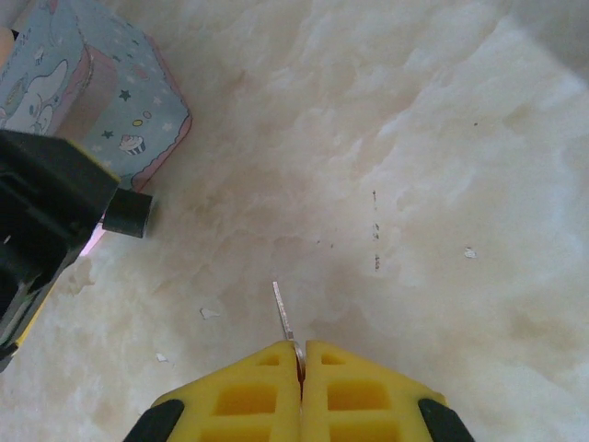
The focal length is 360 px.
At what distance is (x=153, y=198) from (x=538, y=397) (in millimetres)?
256

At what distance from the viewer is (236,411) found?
0.073m

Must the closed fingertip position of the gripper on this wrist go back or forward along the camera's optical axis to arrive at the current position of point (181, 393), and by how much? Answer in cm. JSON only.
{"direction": "back", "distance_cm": 2.6}

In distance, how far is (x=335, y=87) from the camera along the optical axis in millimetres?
197

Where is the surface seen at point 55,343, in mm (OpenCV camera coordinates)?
(-215, 106, 322)

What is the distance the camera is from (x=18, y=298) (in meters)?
0.142

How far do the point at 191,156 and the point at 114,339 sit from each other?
0.496 feet

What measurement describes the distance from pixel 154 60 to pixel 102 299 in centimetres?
19.4

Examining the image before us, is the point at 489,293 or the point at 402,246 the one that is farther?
the point at 402,246

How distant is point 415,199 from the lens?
0.164 metres

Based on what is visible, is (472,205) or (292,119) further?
(292,119)

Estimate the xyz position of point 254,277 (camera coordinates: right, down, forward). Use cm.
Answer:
(-2.3, 3.0, 20.8)

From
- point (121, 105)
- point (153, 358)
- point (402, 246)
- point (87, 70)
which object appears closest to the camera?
point (402, 246)

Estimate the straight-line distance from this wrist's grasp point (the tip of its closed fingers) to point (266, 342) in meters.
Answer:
0.109

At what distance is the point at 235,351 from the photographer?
0.681 feet

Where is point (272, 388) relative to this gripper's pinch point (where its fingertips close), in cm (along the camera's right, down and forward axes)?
(-0.5, -0.4, -2.4)

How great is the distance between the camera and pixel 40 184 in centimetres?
15.8

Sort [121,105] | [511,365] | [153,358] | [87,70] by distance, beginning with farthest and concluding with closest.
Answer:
[153,358], [121,105], [87,70], [511,365]

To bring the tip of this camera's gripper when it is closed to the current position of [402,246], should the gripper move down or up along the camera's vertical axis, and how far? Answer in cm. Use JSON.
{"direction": "up", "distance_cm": 2.6}

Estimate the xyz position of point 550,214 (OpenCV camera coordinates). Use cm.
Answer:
(9.6, -0.4, 13.5)

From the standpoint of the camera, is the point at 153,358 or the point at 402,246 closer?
the point at 402,246

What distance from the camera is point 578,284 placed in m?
0.127

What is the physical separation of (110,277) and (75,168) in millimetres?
141

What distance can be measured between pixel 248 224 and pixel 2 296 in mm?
119

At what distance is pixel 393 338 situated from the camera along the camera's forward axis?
15.9cm

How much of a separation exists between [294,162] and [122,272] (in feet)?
0.558

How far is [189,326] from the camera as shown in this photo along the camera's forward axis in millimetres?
231
